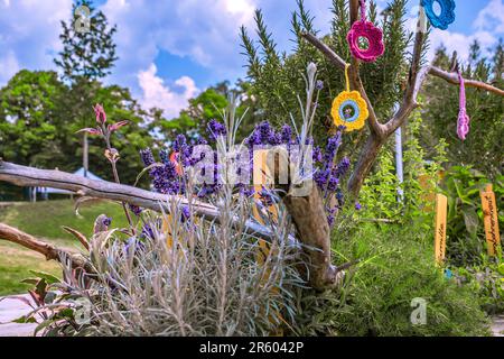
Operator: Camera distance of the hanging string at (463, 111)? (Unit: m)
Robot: 1.538 metres
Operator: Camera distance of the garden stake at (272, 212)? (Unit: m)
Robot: 1.129 metres
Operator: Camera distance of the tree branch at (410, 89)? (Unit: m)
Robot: 1.491 metres
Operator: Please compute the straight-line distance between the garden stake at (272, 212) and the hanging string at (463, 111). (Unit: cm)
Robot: 61.3 centimetres
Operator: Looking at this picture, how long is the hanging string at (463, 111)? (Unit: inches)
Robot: 5.7 inches
